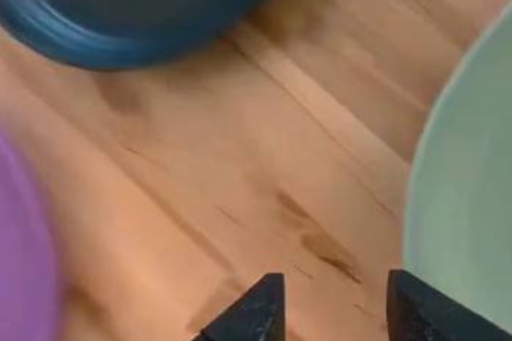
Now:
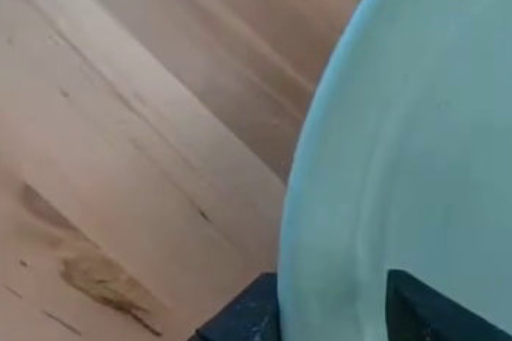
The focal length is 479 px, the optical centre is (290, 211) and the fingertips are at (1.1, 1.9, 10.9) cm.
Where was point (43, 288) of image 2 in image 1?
[293, 251]
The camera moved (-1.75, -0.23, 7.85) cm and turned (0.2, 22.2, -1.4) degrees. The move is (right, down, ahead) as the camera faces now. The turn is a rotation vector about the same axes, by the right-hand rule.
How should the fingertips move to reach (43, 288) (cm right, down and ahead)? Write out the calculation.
In image 1: (293, 251)
Lens distortion: small
Corrected for the turn = (293, 251) rotated by (-0.2, -22.2, 1.4) degrees = (97, 254)
Parallax in x = 97 - 43 = 54 px
Pixels from centre = 97 - 290 = -193 px
Depth = (focal length × move right - pixels from centre × move ahead) / parallax = (479 × (-1.75) - (-193) × 7.85) / 54 = (-838.25 - (-1515.05)) / 54 = 676.8 / 54 = 12.5 cm
Right of the camera = (x - centre x) × depth / focal length = (43 - 290) × 12.5 / 479 = -6.4 cm
Down from the camera = (y - centre y) × depth / focal length = (288 - 211) × 12.5 / 479 = 2.0 cm
Offset = (right, down, depth) - fingertips = (-6.4, 2.0, 12.5) - (1.1, 1.9, 10.9) = (-7.5, 0.1, 1.6) cm
Is that point where the fingertips would close? no
